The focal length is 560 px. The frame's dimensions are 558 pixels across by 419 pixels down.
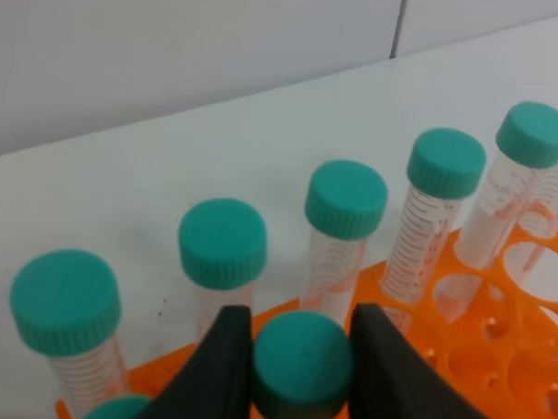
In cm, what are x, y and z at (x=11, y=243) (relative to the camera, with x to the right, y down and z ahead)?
(-14.7, 1.9, 31.0)

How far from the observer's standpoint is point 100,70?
1.172 ft

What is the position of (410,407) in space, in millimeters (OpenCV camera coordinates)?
(18, 26, 75)

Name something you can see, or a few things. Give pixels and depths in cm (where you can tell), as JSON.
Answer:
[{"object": "test tube", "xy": [301, 361], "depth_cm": 10.2}, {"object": "rack", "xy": [506, 355]}]

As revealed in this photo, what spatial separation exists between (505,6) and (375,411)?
0.54 meters

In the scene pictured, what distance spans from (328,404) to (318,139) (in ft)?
1.03

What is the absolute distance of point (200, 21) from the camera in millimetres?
371

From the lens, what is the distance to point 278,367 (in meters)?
0.10

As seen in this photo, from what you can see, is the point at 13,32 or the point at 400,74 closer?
the point at 13,32

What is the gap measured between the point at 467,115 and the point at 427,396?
38.9 centimetres

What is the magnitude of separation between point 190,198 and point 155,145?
58 millimetres

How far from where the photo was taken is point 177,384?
8.2 centimetres

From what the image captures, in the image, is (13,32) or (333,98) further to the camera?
(333,98)

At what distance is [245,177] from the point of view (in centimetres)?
36.6

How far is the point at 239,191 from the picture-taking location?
35.7 centimetres

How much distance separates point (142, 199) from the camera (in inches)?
13.53

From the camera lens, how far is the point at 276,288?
302mm
